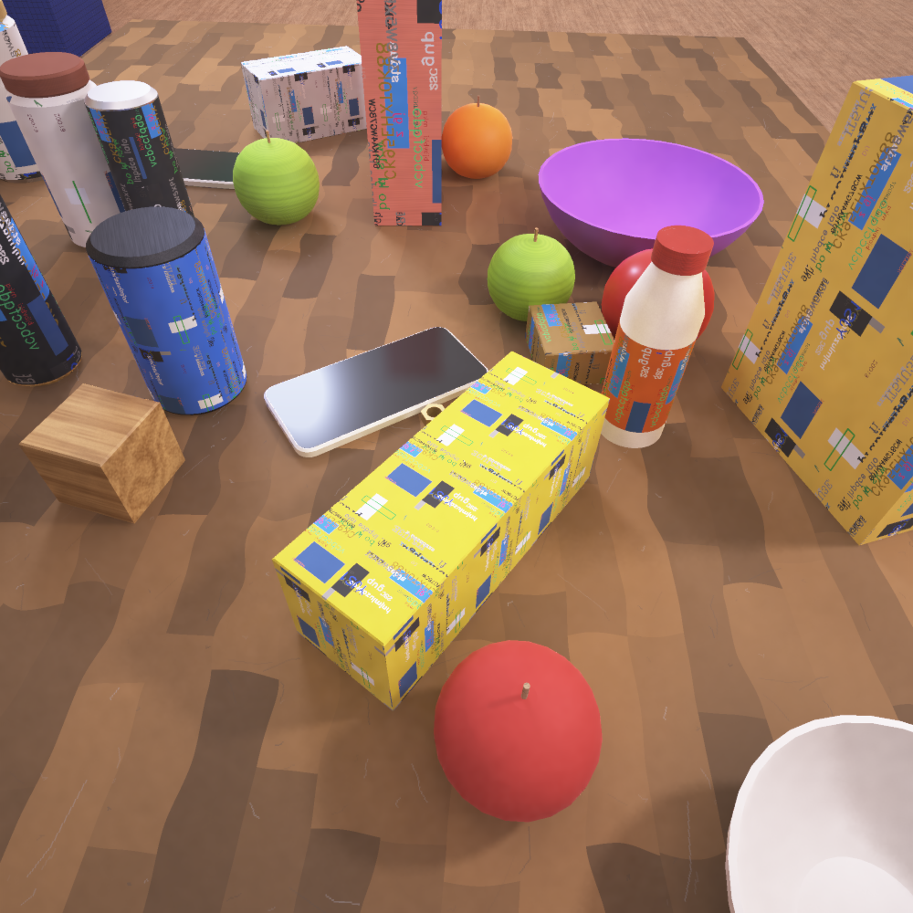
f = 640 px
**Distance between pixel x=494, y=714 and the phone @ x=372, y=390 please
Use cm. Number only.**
26.4

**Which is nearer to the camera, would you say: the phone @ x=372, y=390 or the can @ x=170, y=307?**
can

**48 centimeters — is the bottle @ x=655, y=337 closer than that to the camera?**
yes

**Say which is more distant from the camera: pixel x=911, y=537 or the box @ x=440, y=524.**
pixel x=911, y=537

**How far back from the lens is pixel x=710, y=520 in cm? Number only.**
39.3

